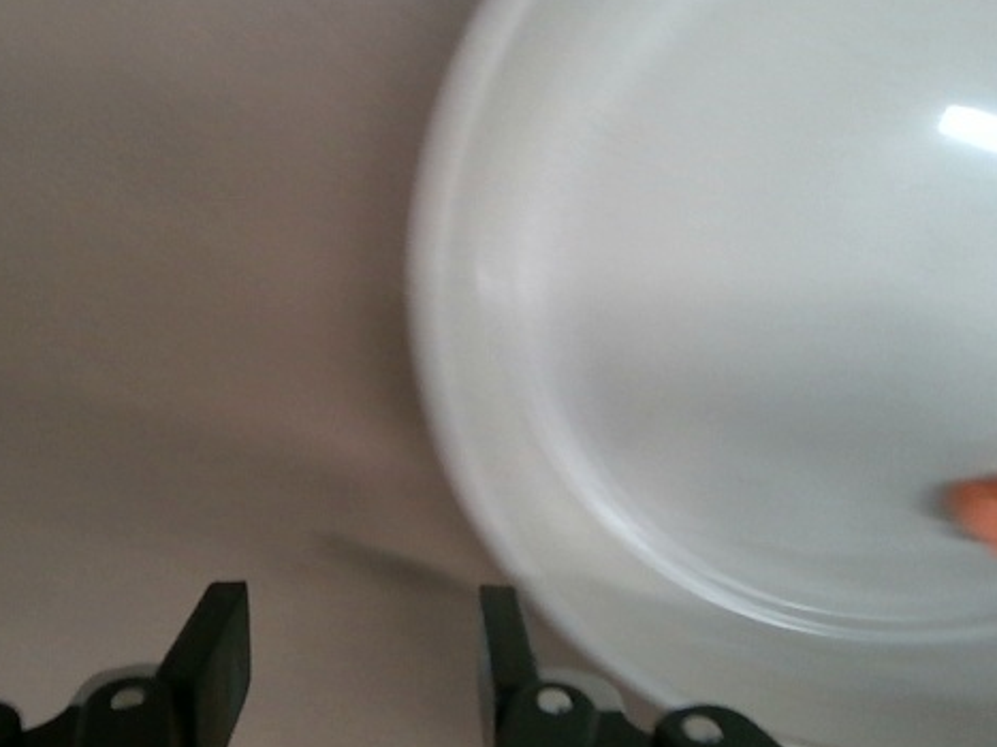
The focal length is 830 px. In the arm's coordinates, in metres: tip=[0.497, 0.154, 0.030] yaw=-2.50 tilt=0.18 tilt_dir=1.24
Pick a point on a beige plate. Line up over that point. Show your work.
Beige plate: at (735, 244)
Spot straight below the gripper: (396, 550)
Error right in the picture ≈ 0.071 m
Error up in the picture ≈ 0.074 m
Picture right, in the arm's axes = (cos(yaw), sin(yaw)) = (cos(-2.50), sin(-2.50)) = (-0.801, -0.598)
Picture up, in the arm's axes = (-sin(yaw), cos(yaw)) = (0.598, -0.801)
Move = error right * picture right + error up * picture up = 0.071 * (-0.801, -0.598) + 0.074 * (0.598, -0.801) = (-0.013, -0.102) m
Target = tip + move = (0.497, 0.154) + (-0.013, -0.102) = (0.484, 0.052) m
Distance to move = sqrt((-0.013)^2 + (-0.102)^2) = 0.103 m
Lined up before the move (within 0.02 m)? 0.103 >= 0.02, so no
